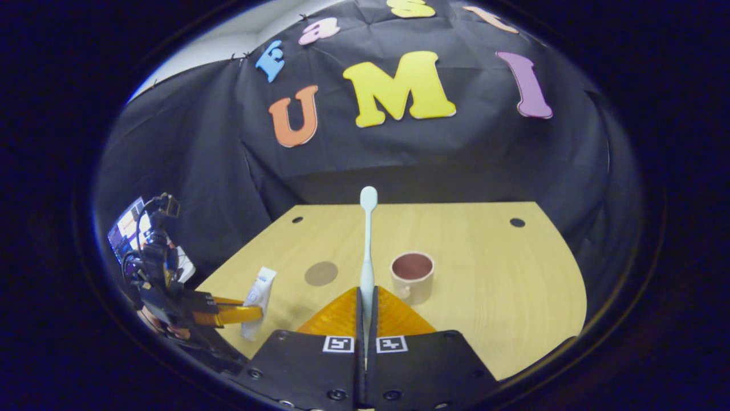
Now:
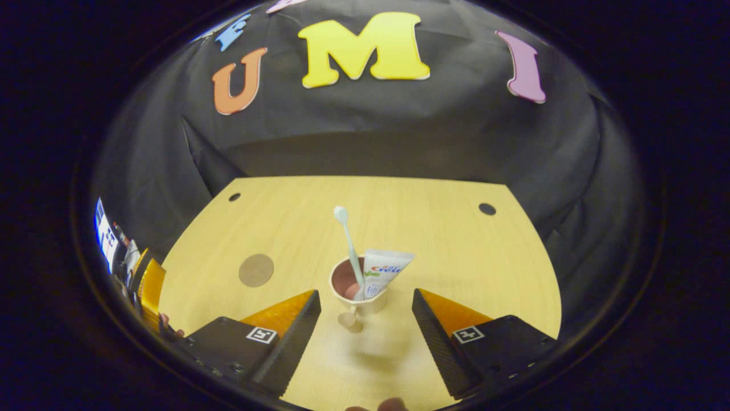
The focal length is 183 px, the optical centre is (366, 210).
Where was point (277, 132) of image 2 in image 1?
[335, 165]
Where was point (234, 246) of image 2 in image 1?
[300, 256]
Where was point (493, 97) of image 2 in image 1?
[508, 122]
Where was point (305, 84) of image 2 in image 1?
[359, 124]
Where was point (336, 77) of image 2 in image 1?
[383, 118]
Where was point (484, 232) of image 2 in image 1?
[515, 242]
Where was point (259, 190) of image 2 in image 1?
[321, 215]
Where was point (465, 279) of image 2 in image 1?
[499, 277]
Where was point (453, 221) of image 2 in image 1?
[488, 234]
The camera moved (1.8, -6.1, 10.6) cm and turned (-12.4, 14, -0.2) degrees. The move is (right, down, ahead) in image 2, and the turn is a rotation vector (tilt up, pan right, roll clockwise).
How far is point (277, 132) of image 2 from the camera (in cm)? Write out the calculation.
Same point in image 1: (335, 165)
Lens distortion: too large to triangulate
Depth: about 60.3 cm
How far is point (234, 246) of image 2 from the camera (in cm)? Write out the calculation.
Same point in image 1: (300, 256)
Lens distortion: too large to triangulate
Depth: about 40.5 cm
